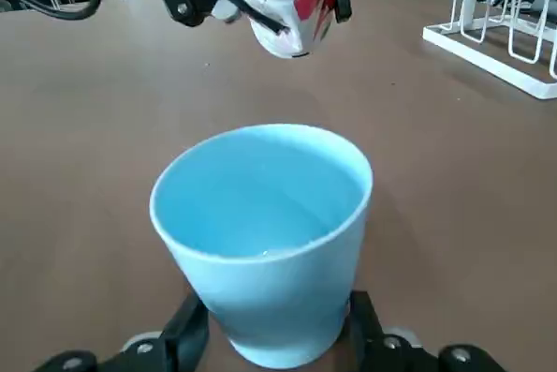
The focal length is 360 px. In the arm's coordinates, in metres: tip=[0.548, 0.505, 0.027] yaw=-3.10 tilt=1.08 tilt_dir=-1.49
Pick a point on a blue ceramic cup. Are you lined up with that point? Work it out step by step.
Blue ceramic cup: at (258, 209)
Spot straight below the gripper: (286, 335)
Error right in the image ≈ -0.010 m
Error up in the image ≈ 0.035 m
Image right, in the arm's axes = (cos(yaw), sin(yaw)) = (cos(-3.10), sin(-3.10)) = (-0.999, -0.042)
Image up, in the arm's axes = (-sin(yaw), cos(yaw)) = (0.042, -0.999)
Move = error right × image right + error up × image up = -0.010 × (-0.999, -0.042) + 0.035 × (0.042, -0.999) = (0.011, -0.035) m
Target = tip + move = (0.548, 0.505) + (0.011, -0.035) = (0.559, 0.470) m
Distance to move = √(0.011² + (-0.035)²) = 0.037 m
Lined up (within 0.02 m)? 0.037 ≥ 0.02, so no
